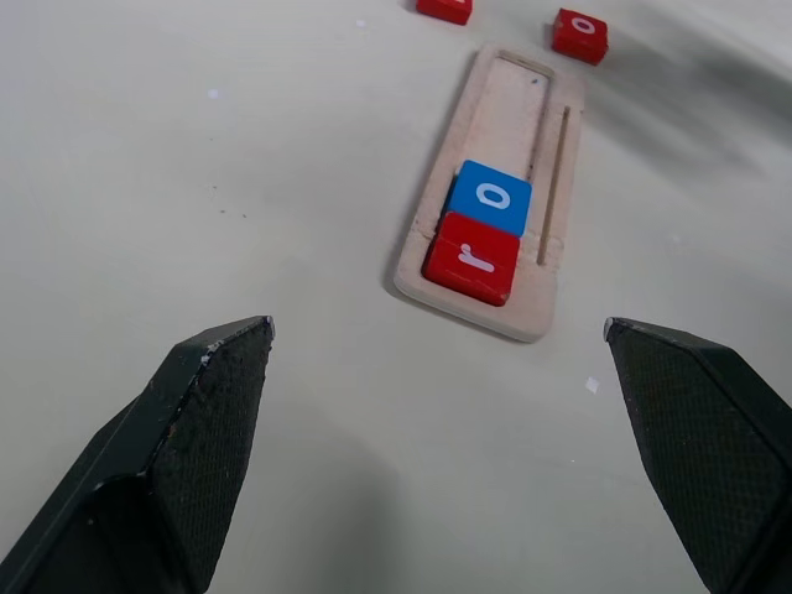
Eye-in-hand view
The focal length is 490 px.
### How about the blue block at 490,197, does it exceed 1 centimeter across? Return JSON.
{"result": true}

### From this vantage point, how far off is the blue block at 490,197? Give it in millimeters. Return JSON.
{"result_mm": 196}

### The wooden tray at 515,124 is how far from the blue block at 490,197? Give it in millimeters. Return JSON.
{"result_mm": 55}

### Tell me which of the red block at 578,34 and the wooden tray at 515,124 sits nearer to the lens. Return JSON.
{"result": "wooden tray"}

